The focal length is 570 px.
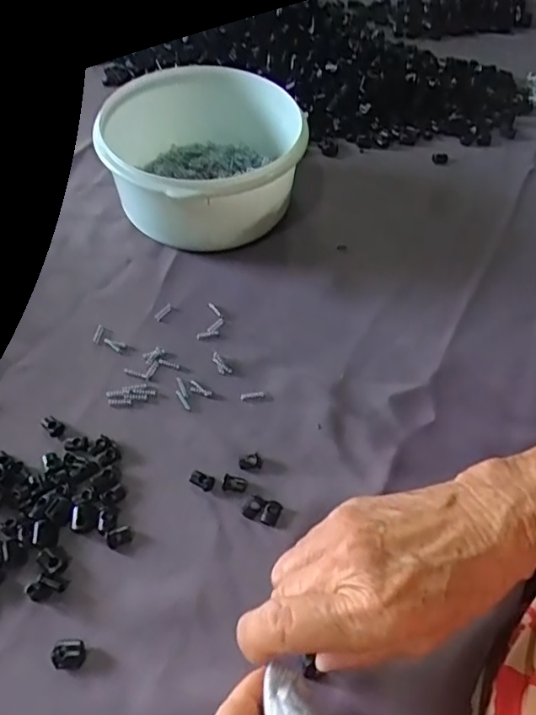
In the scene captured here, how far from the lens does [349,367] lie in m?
0.40

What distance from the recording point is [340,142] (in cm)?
54.7

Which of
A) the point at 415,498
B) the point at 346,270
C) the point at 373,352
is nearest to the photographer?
the point at 415,498

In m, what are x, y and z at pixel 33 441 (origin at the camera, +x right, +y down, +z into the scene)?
(-0.148, 0.053, 0.360)

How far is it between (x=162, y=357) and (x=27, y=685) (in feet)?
0.68

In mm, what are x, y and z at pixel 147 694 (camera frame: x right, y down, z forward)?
(-60, 166, 282)

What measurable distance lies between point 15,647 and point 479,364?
338 millimetres

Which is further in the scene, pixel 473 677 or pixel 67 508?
pixel 67 508

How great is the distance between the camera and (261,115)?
48.3cm

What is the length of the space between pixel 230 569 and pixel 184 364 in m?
0.14

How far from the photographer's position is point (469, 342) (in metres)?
0.42

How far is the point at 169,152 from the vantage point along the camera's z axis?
0.52 metres

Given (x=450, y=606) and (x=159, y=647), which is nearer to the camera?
(x=450, y=606)

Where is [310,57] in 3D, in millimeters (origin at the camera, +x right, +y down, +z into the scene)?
(41, -291, 556)

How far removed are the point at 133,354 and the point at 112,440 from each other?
0.224 feet

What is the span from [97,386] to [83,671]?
0.17 metres

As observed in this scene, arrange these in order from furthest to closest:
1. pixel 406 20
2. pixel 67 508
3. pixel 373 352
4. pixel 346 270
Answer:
1. pixel 406 20
2. pixel 346 270
3. pixel 373 352
4. pixel 67 508

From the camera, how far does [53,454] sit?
35.5 centimetres

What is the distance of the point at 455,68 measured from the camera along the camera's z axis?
609 mm

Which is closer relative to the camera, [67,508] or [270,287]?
[67,508]

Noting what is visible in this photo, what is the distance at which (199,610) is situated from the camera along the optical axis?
0.31 metres

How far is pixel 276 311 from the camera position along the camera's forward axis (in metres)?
0.43

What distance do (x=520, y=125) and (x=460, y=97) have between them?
6.6 cm
